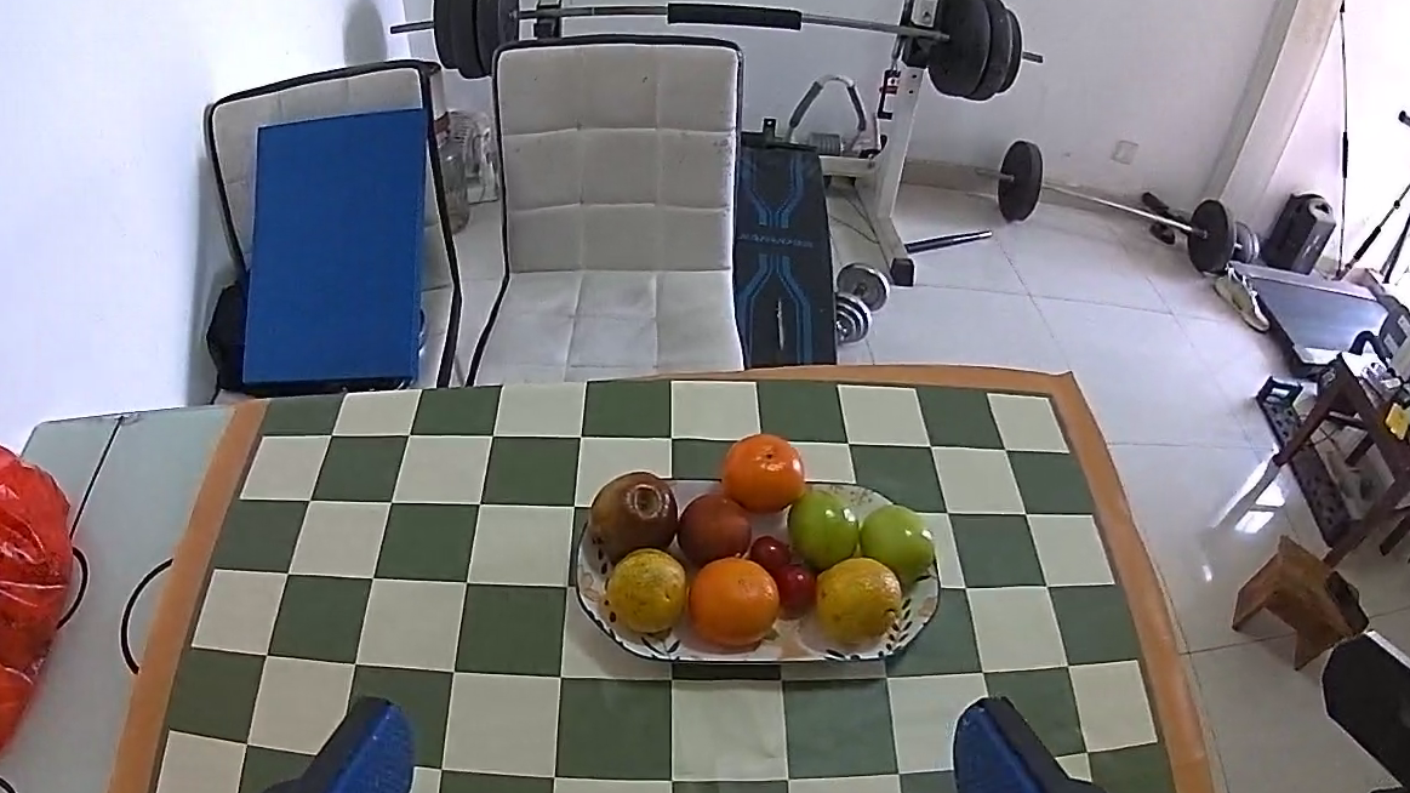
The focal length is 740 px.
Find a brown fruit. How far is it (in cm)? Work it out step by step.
Position in the image: (634, 513)
Edge pixels: (588, 525), (676, 503)
Size in the image = √((676 − 588)² + (525 − 503)²) = 91 px
Real size ≈ 6.6 cm
Depth = focal length × real size ÷ size in the image = 740 × 6.6 ÷ 91 = 53.7 cm
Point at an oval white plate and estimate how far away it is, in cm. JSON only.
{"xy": [900, 632], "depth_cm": 53.4}
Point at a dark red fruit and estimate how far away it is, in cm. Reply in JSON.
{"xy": [713, 526], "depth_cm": 54.3}
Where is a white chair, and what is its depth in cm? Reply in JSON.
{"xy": [615, 217], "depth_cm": 122.1}
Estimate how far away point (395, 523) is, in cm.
59.8
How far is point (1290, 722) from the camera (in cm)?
121.9
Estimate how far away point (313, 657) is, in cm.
52.0
